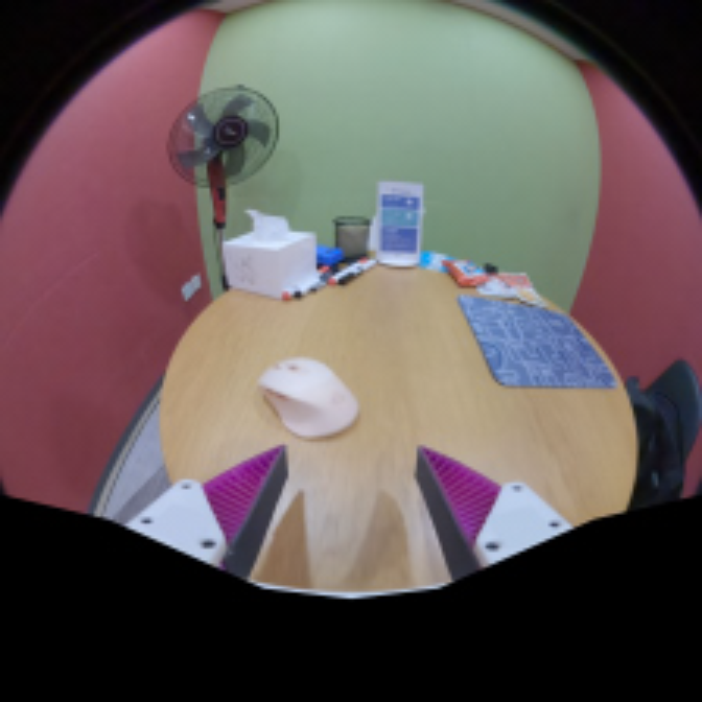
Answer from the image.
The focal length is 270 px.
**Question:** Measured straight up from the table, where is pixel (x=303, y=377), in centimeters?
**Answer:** 4.2

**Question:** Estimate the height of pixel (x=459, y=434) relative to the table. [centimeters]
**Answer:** 0.0

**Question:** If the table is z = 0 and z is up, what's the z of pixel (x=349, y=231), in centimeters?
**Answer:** 7.9

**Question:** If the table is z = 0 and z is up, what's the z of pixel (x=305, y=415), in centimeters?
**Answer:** 2.2

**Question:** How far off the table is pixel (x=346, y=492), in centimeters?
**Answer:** 0.0

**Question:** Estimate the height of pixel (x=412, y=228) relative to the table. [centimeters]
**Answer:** 9.4

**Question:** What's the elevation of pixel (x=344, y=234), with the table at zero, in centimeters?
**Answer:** 7.3

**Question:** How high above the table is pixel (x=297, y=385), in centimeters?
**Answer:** 4.1

